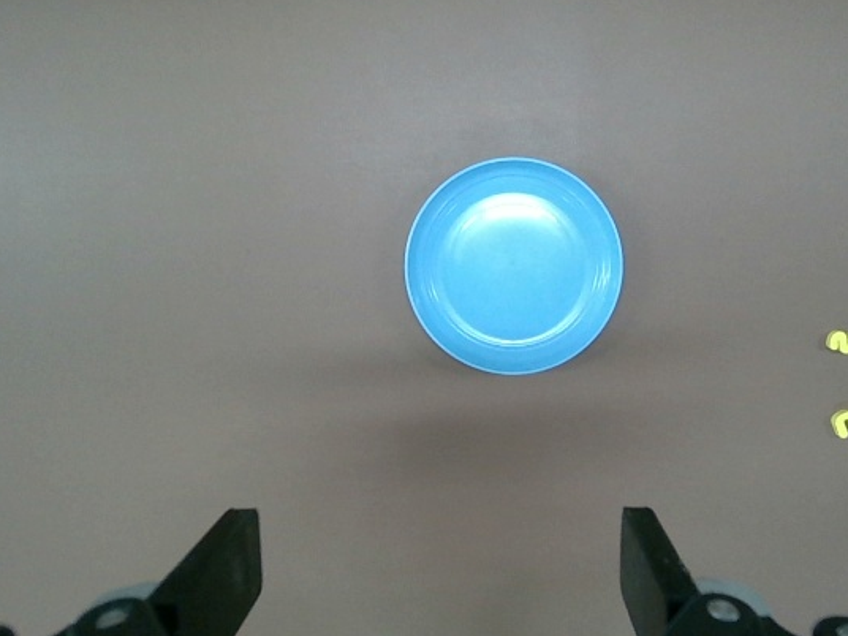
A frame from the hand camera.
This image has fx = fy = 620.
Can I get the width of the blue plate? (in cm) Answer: approx. 20 centimeters
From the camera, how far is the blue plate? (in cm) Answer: approx. 57 centimeters
